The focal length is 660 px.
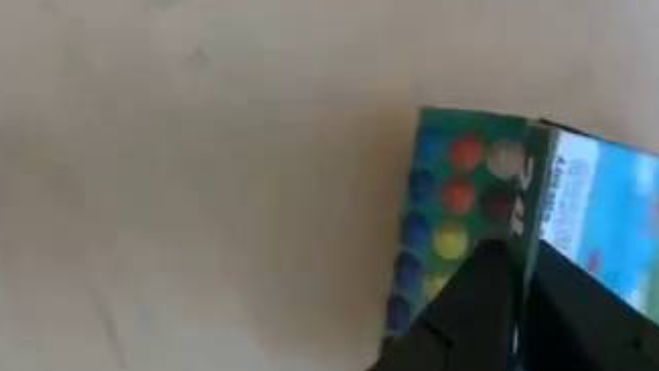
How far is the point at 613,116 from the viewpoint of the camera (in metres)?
0.183

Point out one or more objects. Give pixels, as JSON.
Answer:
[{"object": "thin ridge", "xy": [528, 199]}, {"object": "green-teal card box", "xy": [607, 236]}]

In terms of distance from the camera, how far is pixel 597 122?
180mm

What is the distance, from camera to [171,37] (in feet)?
0.407

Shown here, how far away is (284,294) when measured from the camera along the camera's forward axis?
0.482 feet

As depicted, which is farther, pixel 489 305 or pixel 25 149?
pixel 25 149

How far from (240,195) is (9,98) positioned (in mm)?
43

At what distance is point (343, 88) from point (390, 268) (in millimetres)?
45

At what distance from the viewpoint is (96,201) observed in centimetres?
12.5

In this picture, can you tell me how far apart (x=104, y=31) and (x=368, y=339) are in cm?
8.9

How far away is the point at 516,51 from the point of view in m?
0.161

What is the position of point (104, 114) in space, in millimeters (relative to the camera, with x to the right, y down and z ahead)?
(-38, -13, 123)

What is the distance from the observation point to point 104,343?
5.21 inches

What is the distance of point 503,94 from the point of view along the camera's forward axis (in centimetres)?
16.2

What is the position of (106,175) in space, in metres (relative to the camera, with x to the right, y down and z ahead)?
(-0.039, -0.002, 0.125)

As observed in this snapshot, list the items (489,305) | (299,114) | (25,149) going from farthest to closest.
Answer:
(299,114), (25,149), (489,305)

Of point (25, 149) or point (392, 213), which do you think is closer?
point (25, 149)

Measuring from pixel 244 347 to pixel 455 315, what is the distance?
8.0cm
